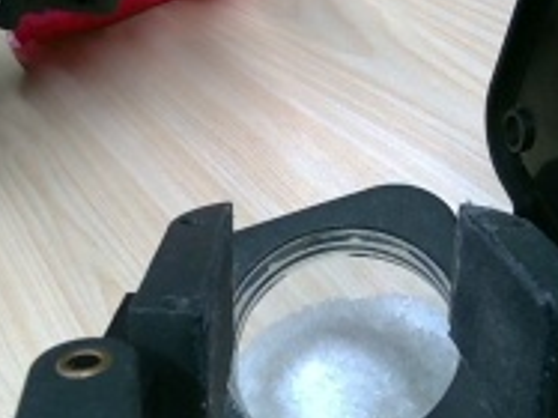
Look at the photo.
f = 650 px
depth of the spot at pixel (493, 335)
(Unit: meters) approx. 0.089 m
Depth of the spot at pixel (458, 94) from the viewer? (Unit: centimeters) approx. 30.1 cm
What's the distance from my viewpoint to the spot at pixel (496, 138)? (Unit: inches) approx. 6.2 in
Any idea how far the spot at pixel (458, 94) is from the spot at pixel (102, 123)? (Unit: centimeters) approx. 18.0 cm
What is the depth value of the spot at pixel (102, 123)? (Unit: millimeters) approx. 342 mm
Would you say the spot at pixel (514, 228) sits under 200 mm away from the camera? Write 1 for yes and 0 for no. 1
